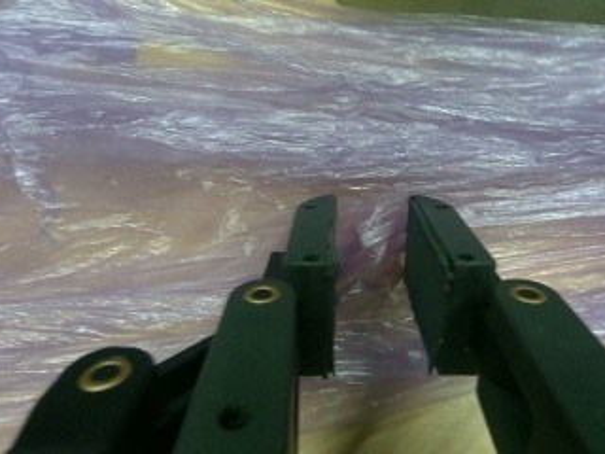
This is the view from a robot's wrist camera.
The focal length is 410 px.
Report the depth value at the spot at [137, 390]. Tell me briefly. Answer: It's about 5.9 cm away.
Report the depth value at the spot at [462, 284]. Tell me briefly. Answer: It's about 7.8 cm away.
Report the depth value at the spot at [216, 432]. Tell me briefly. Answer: It's about 5.0 cm away.
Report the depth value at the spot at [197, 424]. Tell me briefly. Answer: It's about 5.2 cm away.
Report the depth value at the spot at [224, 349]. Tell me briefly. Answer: It's about 6.4 cm away.
